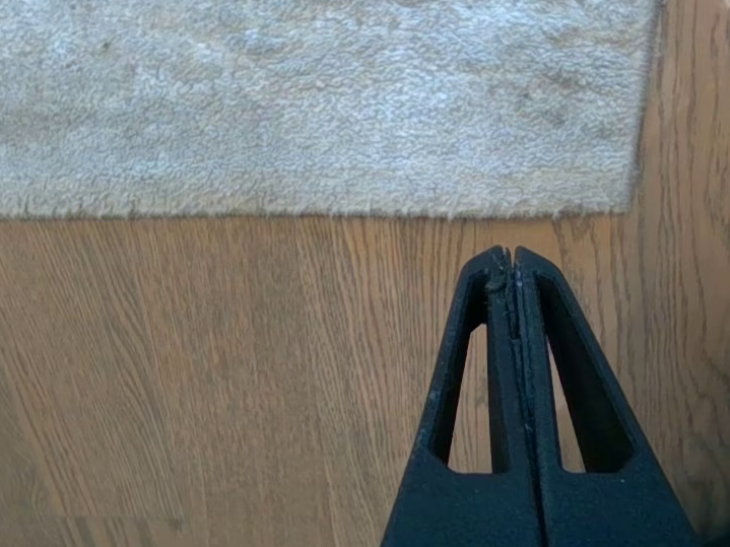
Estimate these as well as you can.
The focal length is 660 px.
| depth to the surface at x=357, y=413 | 53.0 cm |
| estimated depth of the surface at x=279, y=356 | 52.2 cm |
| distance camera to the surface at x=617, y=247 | 44.4 cm |
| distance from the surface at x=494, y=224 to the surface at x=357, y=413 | 19.1 cm |
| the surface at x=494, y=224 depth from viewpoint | 45.5 cm |
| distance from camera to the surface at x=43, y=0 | 44.3 cm |
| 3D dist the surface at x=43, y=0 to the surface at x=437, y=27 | 24.6 cm |
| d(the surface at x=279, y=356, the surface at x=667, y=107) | 33.4 cm |
